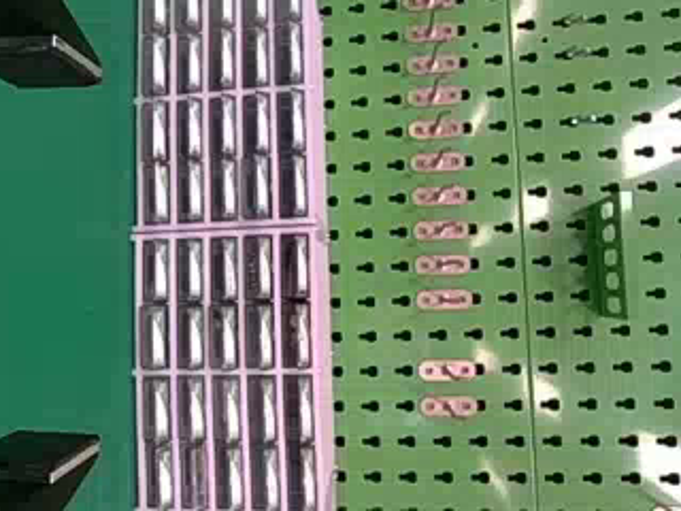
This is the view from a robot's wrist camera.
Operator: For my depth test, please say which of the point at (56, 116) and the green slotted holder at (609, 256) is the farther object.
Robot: The green slotted holder at (609, 256) sits farther back.
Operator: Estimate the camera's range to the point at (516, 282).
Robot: I'd estimate 65.5 centimeters.
